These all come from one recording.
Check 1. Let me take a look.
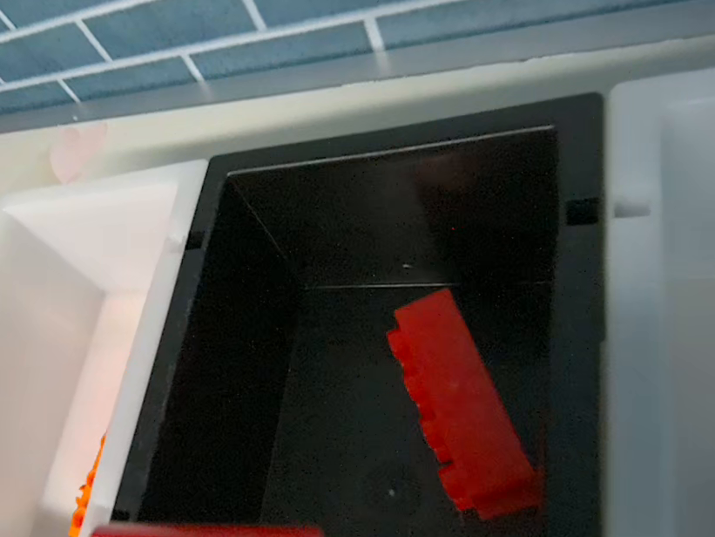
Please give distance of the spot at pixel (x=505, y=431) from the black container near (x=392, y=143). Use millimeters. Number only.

87

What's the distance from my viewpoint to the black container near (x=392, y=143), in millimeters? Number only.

193

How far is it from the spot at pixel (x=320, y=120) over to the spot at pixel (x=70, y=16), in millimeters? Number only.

183

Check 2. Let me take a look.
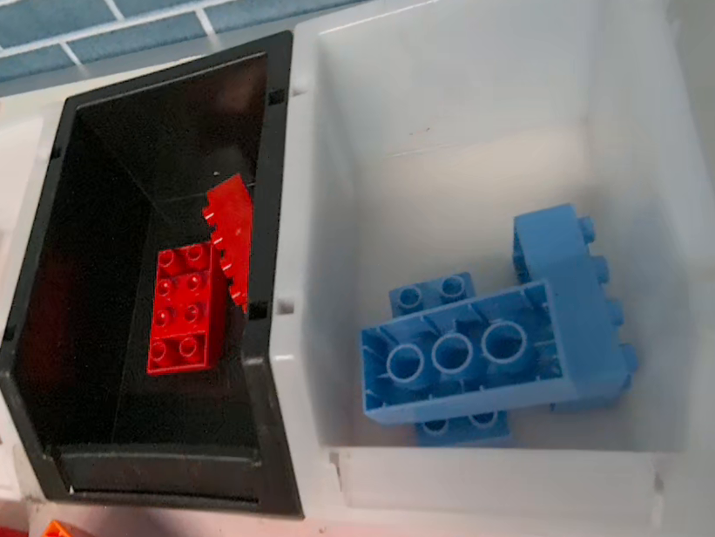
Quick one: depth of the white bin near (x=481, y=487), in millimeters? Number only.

203

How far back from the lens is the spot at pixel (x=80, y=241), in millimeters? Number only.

264

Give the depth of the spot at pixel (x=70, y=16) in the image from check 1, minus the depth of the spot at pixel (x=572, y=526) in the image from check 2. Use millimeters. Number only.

157

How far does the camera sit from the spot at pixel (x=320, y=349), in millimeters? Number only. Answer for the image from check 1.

248

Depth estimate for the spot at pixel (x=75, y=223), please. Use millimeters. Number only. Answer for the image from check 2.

261

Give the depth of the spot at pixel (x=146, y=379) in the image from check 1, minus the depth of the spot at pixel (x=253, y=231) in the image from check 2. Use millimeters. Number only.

-42

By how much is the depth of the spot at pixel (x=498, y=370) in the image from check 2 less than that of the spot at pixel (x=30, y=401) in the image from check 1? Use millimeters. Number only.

40

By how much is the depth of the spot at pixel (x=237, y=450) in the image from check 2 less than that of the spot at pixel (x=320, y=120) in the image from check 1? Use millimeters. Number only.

114

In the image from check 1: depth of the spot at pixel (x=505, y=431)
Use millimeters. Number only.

190

